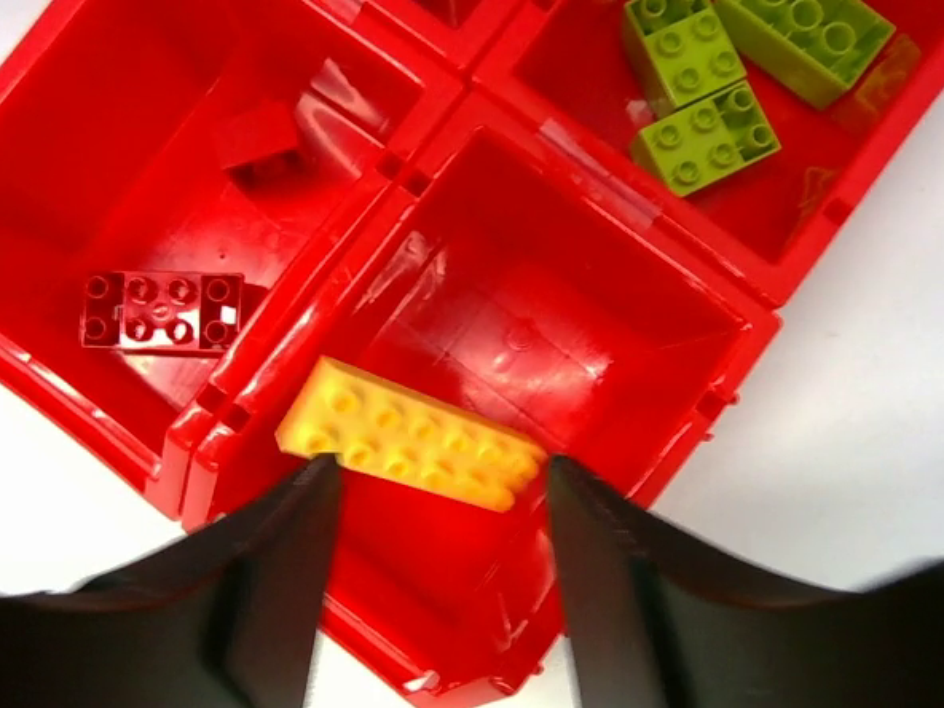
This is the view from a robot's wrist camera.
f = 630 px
<question>If a pointer landed on the yellow brick at (x=388, y=431) when it was meant for the smaller lime brick at (x=718, y=136), which direction would correct it, left or right?</question>
<answer>right</answer>
<question>If someone named the wrong side of the yellow brick at (x=388, y=431) for the smaller lime brick at (x=718, y=136) from the camera's view, which side would the error say: left or right?</question>
<answer>left</answer>
